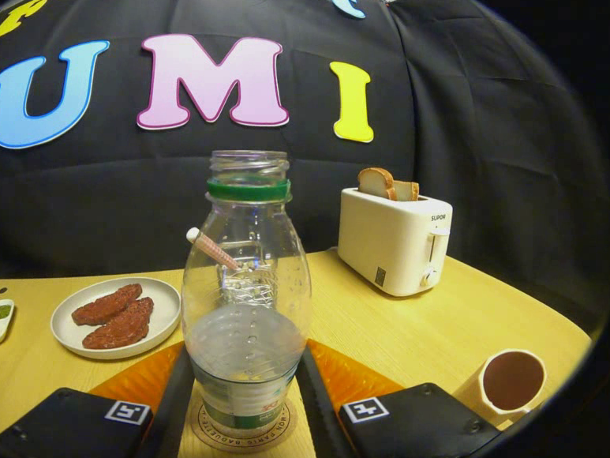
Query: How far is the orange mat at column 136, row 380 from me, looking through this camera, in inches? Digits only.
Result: 3.0
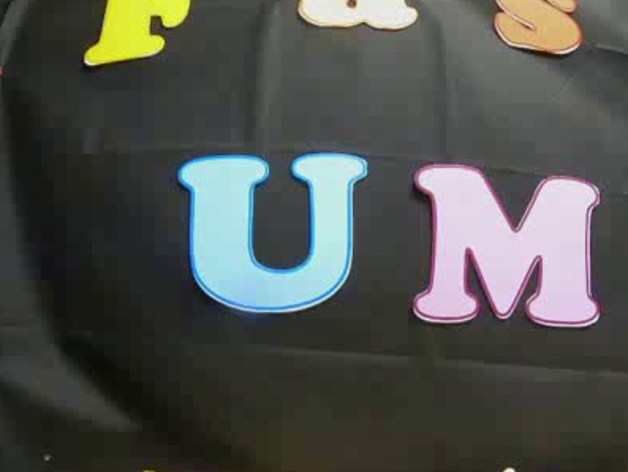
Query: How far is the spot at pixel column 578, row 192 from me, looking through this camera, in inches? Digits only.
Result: 35.1
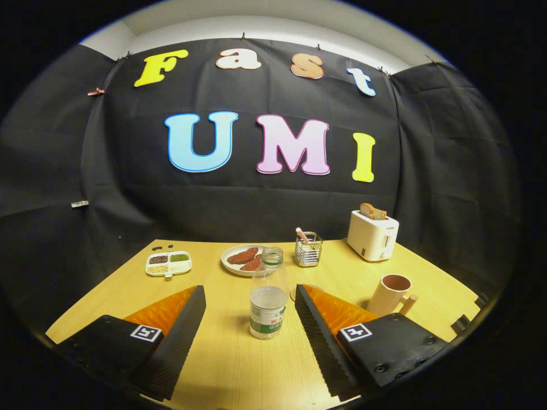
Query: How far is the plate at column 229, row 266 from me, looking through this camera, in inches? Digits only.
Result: 20.5
